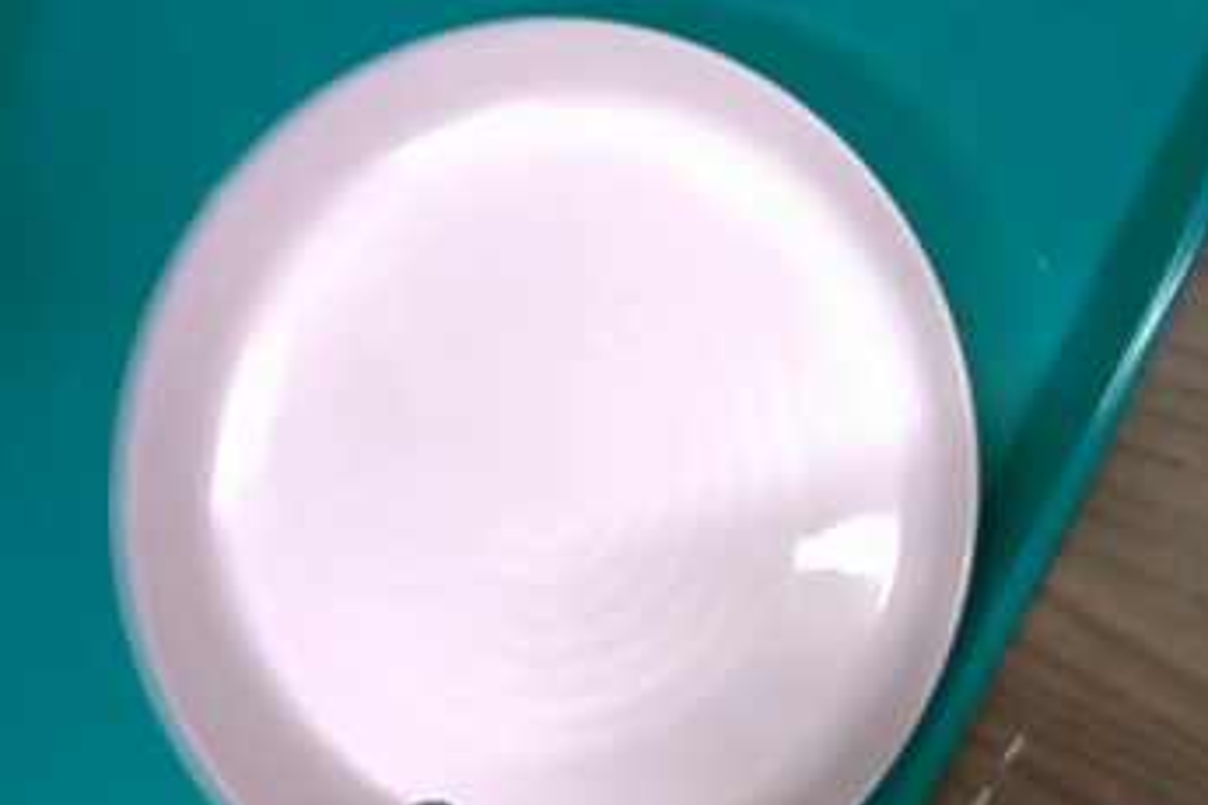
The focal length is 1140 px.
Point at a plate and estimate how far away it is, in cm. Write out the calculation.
Pixel: (544, 481)
Edge pixels: (146, 324), (952, 637)
Size in pixels = √((952 − 146)² + (637 − 324)²) = 865 px
Physical size ≈ 18.6 cm
Distance from the camera = focal length × physical size / size in pixels = 1140 × 18.6 / 865 = 24.5 cm
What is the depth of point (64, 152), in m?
0.288
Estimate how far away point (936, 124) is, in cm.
23.0
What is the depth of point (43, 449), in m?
0.284
